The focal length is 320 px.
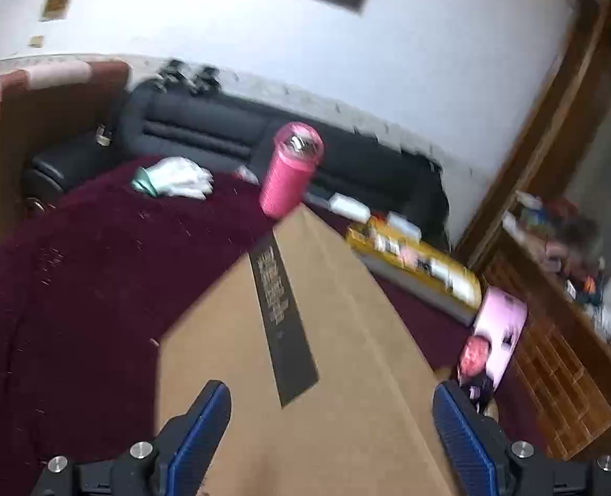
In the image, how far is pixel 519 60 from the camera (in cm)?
133.9

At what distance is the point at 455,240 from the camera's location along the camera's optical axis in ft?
6.169

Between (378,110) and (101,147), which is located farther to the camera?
(378,110)

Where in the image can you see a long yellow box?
[419,262]

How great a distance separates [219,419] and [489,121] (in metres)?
2.012

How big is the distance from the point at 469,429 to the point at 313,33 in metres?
1.806

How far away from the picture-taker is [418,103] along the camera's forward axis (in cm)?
158.5

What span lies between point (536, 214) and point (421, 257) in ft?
2.875

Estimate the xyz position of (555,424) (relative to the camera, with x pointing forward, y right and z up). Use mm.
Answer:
(681, 799, -535)

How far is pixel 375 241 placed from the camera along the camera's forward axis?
24.40 inches

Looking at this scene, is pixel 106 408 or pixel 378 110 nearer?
pixel 106 408

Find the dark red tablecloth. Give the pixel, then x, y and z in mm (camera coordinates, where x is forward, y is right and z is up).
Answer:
(74, 283), at (329, -293, -32)

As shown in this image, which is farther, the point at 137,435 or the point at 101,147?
the point at 101,147

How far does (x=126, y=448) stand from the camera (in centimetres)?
20.0

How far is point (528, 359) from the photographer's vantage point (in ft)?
2.943

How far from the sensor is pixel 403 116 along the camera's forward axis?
1630 millimetres

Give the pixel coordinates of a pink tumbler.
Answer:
(291, 176)

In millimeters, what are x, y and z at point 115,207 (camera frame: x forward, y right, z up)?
(500, -337, 83)

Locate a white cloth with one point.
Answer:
[178, 179]

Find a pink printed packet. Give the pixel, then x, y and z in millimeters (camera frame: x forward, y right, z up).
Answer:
(492, 341), at (326, 224, -106)

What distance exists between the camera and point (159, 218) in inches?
20.40

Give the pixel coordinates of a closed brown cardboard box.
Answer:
(314, 362)

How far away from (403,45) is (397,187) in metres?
0.806
